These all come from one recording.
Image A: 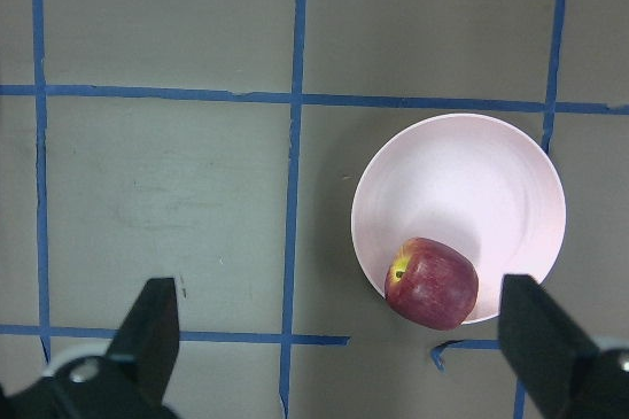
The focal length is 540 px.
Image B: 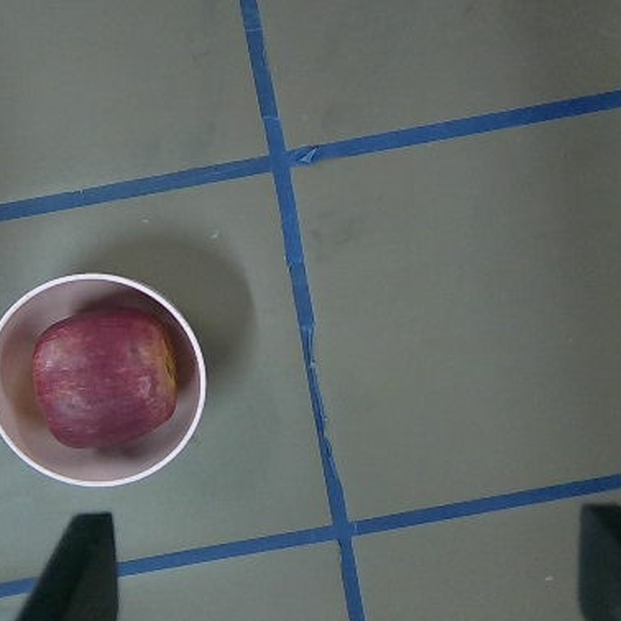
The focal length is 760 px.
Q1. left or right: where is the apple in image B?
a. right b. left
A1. b

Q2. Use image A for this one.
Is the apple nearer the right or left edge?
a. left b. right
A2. b

